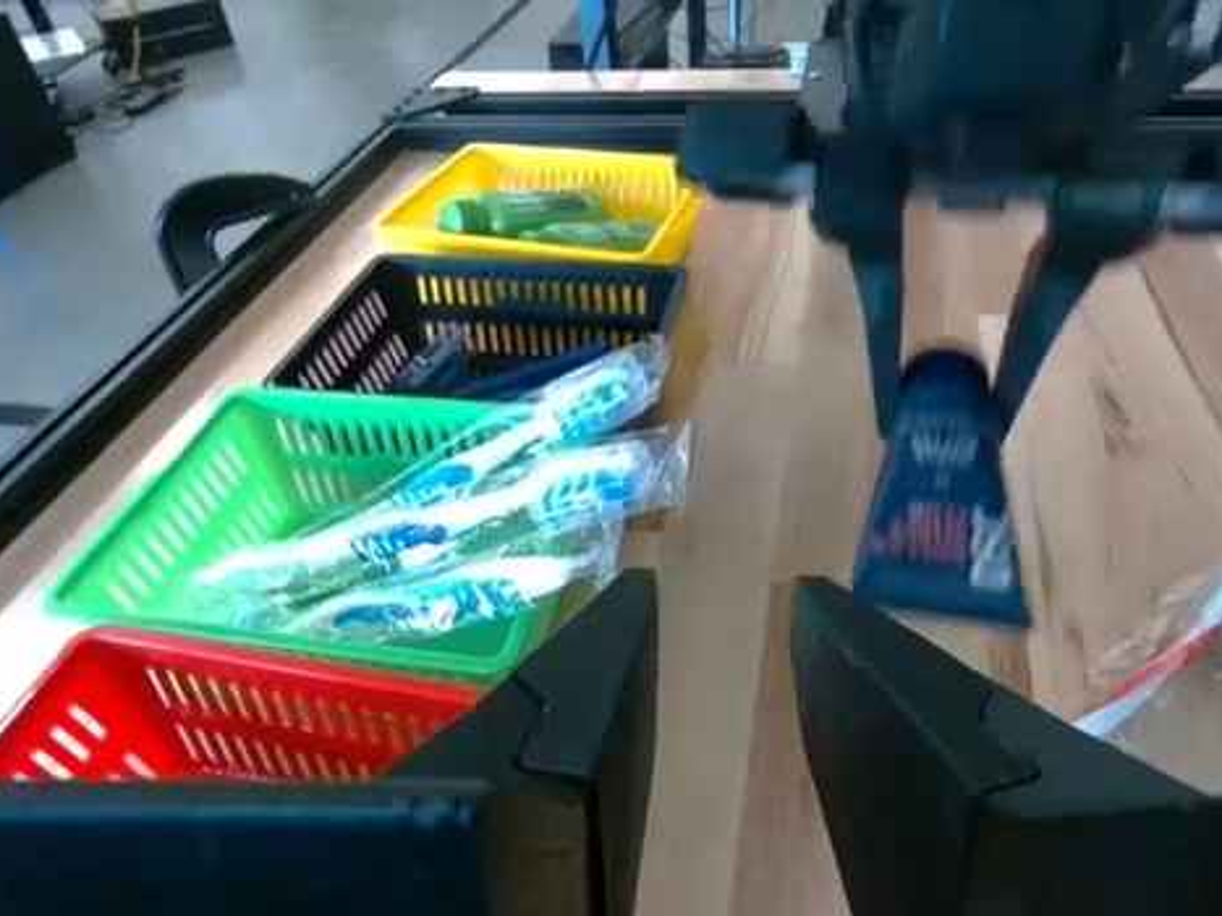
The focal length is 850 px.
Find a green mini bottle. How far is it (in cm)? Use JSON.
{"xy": [490, 213], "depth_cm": 43.1}
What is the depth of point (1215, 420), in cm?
36.3
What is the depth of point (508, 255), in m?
0.402
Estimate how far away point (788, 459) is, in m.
0.364
